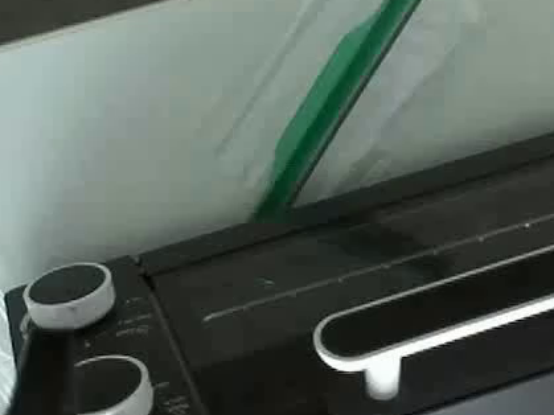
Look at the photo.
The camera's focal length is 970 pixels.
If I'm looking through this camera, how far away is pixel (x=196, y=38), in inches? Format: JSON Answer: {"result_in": 20}
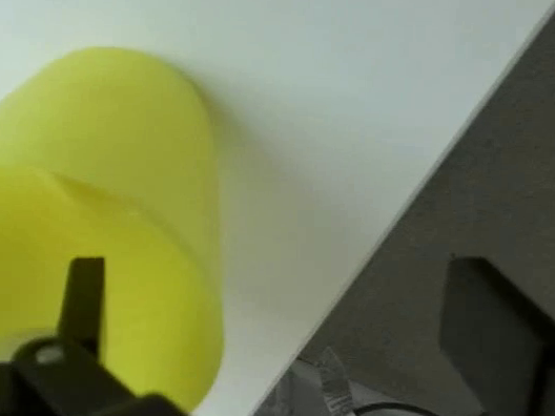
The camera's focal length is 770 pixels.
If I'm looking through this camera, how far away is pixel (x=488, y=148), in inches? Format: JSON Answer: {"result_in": 43}
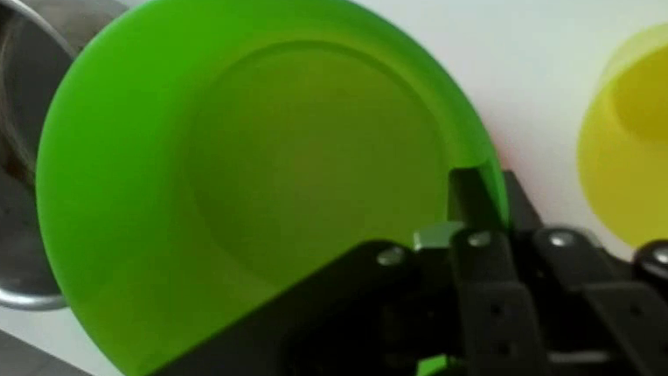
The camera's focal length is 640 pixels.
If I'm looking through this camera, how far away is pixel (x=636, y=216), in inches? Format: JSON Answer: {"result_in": 8}
